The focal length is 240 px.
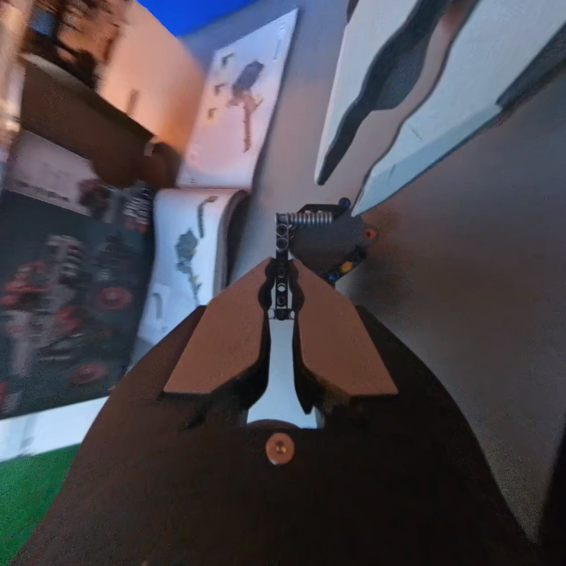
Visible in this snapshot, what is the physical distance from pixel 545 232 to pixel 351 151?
0.440ft

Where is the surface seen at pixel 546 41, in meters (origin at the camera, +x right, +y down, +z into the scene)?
(0.076, -0.069, 0.068)

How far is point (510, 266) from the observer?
0.135 meters

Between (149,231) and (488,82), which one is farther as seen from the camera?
(149,231)

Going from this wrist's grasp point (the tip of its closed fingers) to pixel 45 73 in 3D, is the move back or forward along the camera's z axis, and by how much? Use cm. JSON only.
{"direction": "forward", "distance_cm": 10.3}

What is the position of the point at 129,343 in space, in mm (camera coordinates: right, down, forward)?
(-193, 76, 299)

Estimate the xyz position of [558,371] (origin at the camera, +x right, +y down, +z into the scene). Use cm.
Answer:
(13.9, 4.5, 12.0)

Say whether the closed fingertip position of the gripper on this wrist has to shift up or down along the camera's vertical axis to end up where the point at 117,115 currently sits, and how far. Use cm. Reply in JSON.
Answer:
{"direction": "up", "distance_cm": 20.4}

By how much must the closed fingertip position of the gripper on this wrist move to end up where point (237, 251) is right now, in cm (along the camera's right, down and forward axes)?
(-4.6, -1.7, 8.9)

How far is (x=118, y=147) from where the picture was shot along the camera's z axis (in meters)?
0.305

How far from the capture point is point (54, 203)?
22.4 cm

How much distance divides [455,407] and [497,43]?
0.359 feet

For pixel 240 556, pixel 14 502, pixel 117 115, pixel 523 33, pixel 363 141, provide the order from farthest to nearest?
pixel 117 115, pixel 14 502, pixel 363 141, pixel 523 33, pixel 240 556

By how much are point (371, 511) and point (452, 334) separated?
0.440 ft

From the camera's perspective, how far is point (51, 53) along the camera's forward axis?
1396mm

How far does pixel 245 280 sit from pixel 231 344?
38 mm

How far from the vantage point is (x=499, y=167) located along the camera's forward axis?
14.4 cm

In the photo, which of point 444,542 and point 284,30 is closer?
point 444,542

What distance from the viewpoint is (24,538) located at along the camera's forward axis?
0.665 ft

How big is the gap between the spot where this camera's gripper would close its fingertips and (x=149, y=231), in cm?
23.1

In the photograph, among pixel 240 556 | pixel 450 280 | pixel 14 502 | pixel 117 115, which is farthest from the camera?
pixel 117 115

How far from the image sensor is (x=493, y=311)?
5.34 inches

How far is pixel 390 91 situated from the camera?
0.409 ft

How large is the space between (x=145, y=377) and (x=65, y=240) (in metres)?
0.251

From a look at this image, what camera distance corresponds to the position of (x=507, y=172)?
0.141 m
